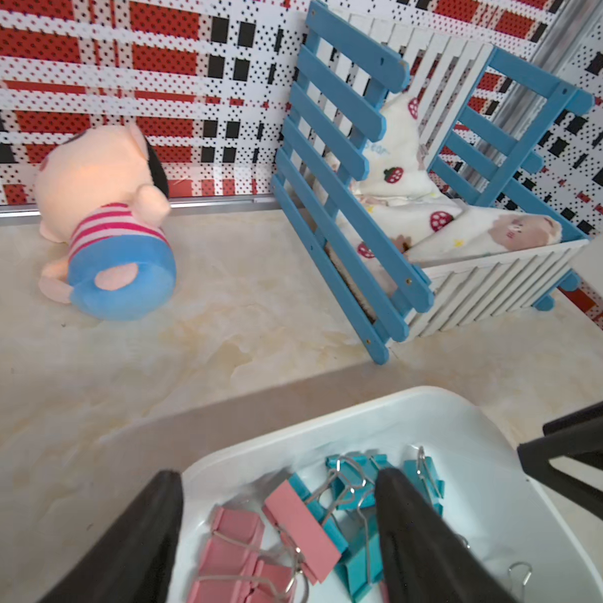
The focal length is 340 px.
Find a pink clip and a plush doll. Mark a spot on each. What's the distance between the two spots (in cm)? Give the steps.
Pink clip: at (285, 509), depth ≈ 21.1 cm
Plush doll: at (101, 179), depth ≈ 27.4 cm
Difference in the image plane ≈ 26.0 cm
Depth difference = 27.4 - 21.1 = 6.3 cm
Straight-line distance = sqrt(difference in the image plane^2 + depth difference^2) = sqrt(26.0^2 + 6.3^2) = 26.8 cm
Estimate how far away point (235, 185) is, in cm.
49.8
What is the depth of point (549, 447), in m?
0.20
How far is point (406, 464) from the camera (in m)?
0.27
